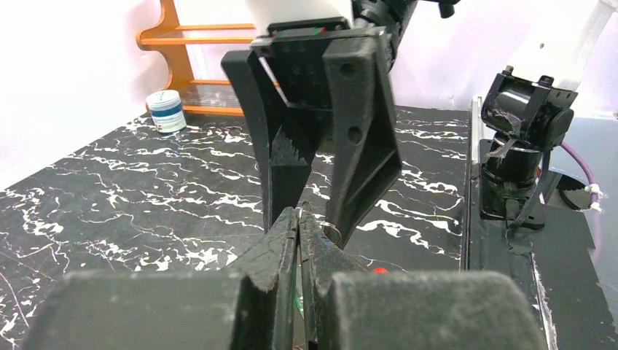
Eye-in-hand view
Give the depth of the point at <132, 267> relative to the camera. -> Roughly 37.0 cm
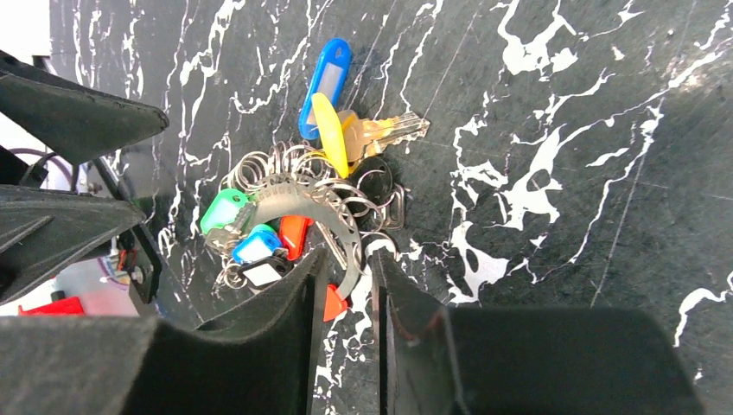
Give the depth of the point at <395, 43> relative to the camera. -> Roughly 16.5 cm
